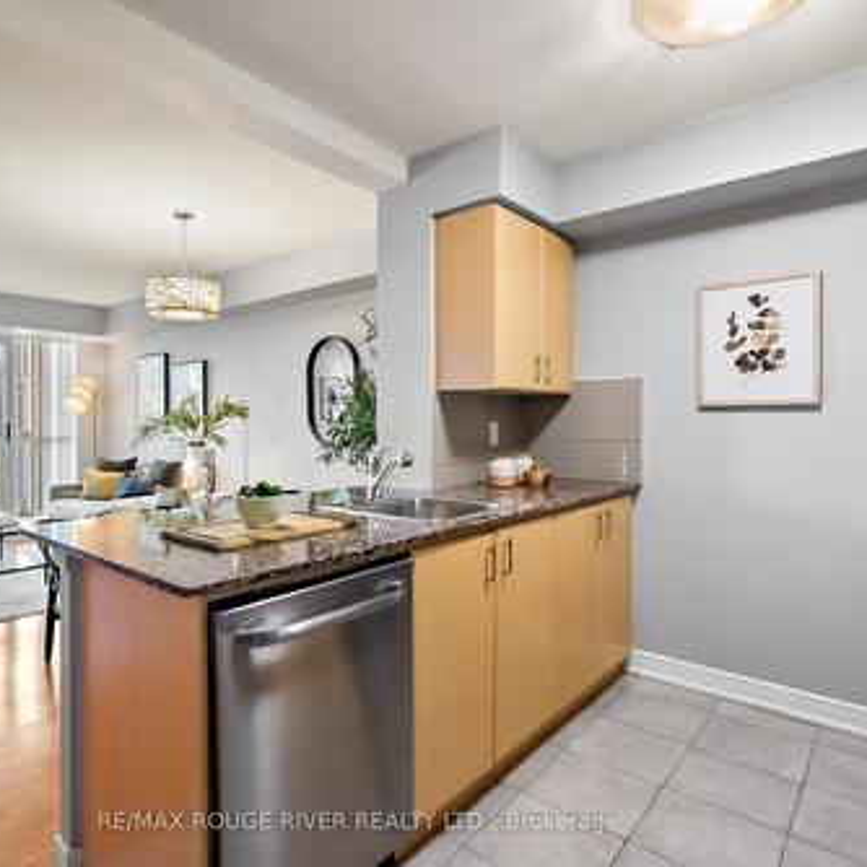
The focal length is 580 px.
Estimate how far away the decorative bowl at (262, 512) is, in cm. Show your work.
Edge pixels: (237, 510), (282, 510)
Physical span ≈ 12.4 cm
Span in pixels = 282 - 237 = 45 px
Depth = focal length · physical span / span in pixels = 580 · 12.4 / 45 = 159.8 cm
